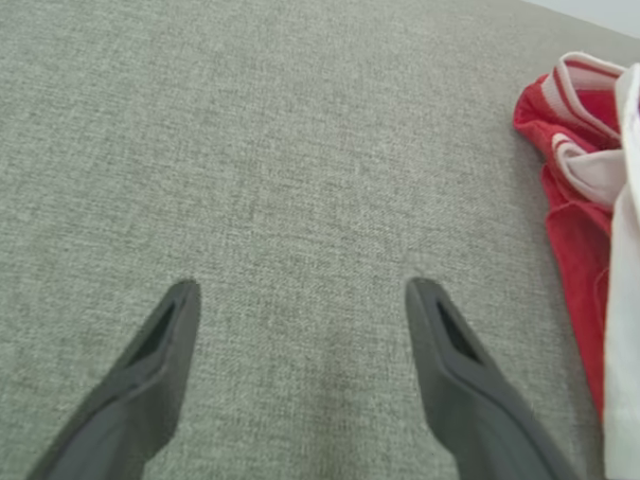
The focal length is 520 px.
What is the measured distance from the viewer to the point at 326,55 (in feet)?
0.71

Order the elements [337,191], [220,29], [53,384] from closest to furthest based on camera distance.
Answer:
1. [53,384]
2. [337,191]
3. [220,29]

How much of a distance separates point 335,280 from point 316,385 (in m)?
0.03

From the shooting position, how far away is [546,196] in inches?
7.62

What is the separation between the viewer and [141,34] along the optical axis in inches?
7.71

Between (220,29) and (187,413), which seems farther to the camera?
(220,29)

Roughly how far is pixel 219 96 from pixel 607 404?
0.499 ft

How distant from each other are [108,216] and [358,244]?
7.2 centimetres

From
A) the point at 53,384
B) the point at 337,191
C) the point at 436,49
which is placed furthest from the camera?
the point at 436,49

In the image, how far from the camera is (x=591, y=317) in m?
0.16

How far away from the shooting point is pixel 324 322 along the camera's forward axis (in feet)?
0.46

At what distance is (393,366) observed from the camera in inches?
5.41

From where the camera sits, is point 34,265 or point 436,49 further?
point 436,49

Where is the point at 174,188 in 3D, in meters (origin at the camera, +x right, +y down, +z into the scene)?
(-0.044, -0.015, 0.152)

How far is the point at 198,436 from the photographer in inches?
4.57

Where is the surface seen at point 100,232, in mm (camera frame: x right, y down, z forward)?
(-60, -2, 137)

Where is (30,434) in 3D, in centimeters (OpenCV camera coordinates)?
(-6.3, 4.2, 10.8)

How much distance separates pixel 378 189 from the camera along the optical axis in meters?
0.17

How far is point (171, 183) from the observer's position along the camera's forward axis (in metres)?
0.15

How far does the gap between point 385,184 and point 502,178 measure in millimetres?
49

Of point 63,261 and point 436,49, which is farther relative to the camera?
point 436,49

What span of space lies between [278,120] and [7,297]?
0.10 m

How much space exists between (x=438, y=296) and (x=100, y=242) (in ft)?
0.29
